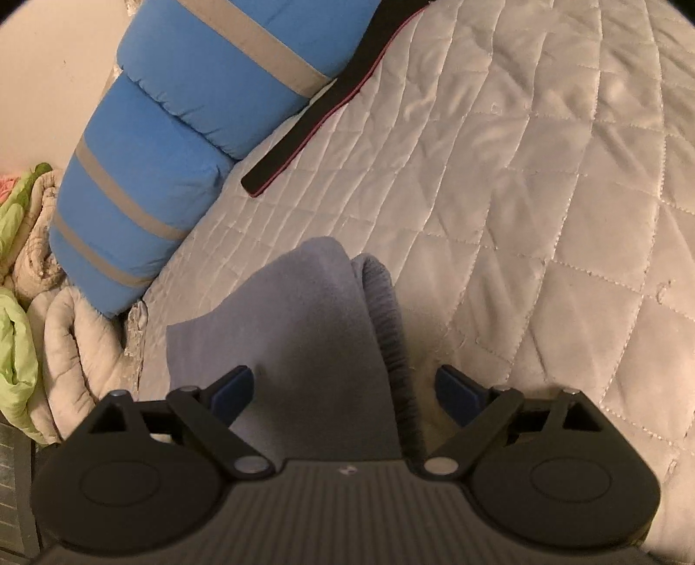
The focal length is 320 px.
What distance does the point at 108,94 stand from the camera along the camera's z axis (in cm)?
37.9

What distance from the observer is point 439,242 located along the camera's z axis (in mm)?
175

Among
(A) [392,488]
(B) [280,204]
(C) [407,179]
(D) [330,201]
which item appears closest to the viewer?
(A) [392,488]

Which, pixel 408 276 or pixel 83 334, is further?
pixel 83 334

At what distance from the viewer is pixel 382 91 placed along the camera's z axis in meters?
0.264

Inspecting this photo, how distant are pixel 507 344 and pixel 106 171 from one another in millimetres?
653

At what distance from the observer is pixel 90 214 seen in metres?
0.501

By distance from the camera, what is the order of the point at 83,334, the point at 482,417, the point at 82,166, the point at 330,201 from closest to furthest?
the point at 482,417 → the point at 330,201 → the point at 82,166 → the point at 83,334

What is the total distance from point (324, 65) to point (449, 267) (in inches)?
12.65

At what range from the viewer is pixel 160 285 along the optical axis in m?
0.637

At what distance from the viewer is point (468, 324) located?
148mm

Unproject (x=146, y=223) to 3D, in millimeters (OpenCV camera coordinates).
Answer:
(-385, -136, 526)

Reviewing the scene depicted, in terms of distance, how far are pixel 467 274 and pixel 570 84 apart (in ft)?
0.456

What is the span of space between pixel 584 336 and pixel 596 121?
0.378 feet

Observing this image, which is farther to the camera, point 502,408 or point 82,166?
point 82,166

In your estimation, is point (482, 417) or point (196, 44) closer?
point (482, 417)

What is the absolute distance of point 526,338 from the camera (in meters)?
0.121

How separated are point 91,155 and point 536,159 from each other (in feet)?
2.213

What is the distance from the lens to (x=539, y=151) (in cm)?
13.6

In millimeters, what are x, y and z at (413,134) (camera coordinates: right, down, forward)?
(53, -123, 222)

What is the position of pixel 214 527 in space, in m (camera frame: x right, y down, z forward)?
(-0.020, 0.036, 0.037)

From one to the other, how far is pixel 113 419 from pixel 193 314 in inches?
13.88

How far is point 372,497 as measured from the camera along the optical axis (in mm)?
47
